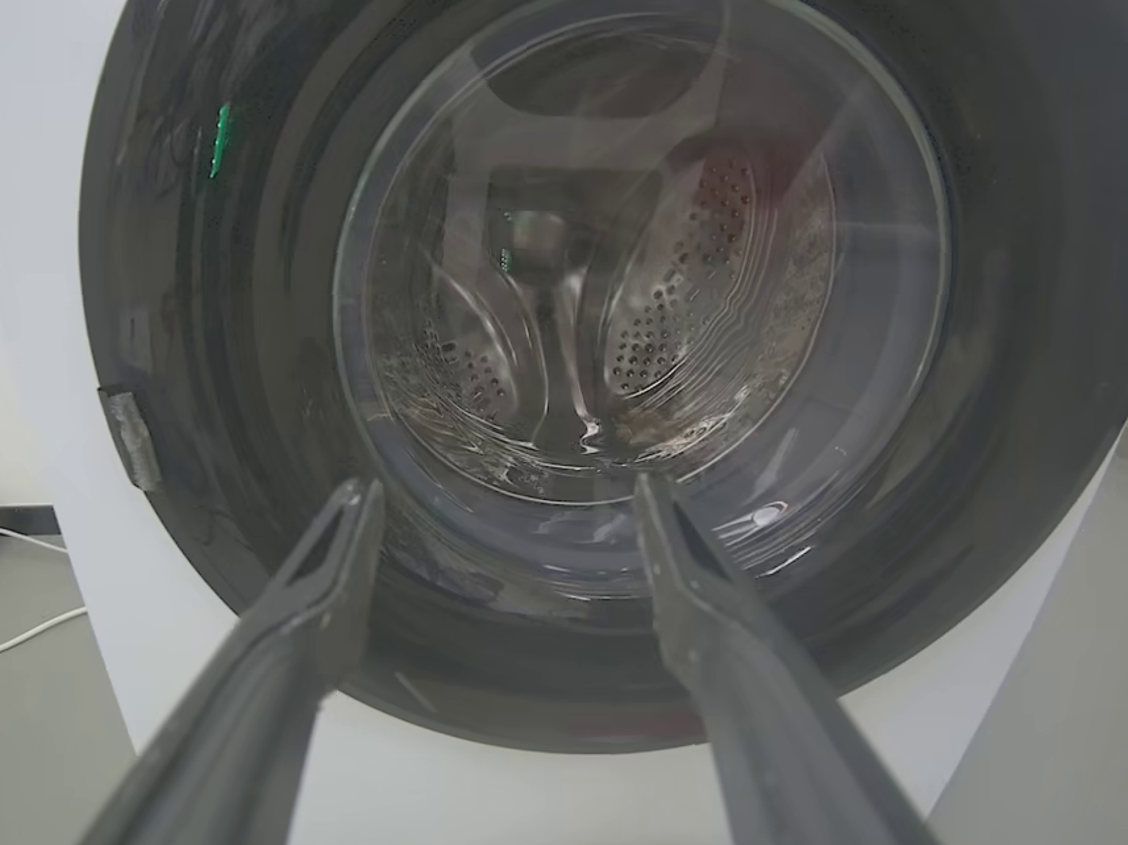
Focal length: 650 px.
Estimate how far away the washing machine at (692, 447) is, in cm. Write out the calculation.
Actual span ≈ 53.9 cm
Endpoints: (45, 447), (1110, 447)
Span in pixels = 1110 − 45 = 1065 px
Distance from the camera = focal length × actual span ÷ span in pixels = 650 × 53.9 ÷ 1065 = 32.9 cm
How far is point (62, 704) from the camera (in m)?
0.706
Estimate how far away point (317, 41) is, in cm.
24.2
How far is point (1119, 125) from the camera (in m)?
0.258
